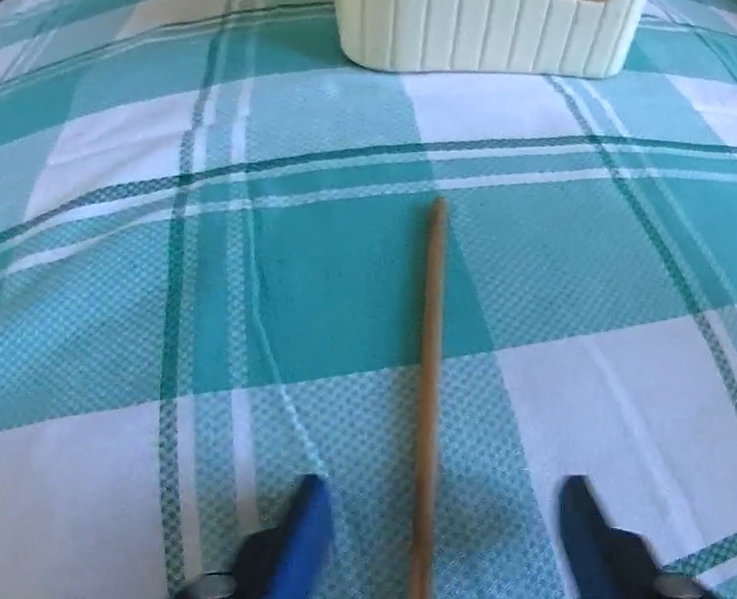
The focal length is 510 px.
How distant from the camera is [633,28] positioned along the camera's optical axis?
0.223m

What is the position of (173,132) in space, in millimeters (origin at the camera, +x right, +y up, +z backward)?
(-90, 77, -215)

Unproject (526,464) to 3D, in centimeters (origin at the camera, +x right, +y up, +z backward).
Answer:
(4.2, -4.4, -12.9)

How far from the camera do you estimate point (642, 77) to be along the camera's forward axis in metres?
0.259

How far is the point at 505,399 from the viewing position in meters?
0.141

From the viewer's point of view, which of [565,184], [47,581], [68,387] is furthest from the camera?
[565,184]

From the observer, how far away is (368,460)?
131mm

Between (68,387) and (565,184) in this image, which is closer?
(68,387)

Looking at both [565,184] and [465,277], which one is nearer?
[465,277]

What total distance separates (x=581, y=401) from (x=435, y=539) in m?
0.059

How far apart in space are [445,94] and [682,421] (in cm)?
17.6

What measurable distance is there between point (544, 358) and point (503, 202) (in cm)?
6.7

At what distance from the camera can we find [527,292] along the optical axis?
0.162 metres

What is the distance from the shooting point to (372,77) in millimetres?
238

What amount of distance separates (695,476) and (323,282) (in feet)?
0.428

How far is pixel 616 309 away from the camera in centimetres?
15.8

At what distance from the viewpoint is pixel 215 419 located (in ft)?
0.450

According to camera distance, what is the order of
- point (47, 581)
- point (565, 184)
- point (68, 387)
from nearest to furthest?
point (47, 581) < point (68, 387) < point (565, 184)

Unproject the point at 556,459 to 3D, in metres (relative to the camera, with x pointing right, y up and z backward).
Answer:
(0.051, -0.043, -0.129)

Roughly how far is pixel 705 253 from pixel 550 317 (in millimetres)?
82

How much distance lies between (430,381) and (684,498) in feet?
0.273

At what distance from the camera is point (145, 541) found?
0.117 m

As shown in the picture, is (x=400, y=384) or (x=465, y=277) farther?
(x=465, y=277)
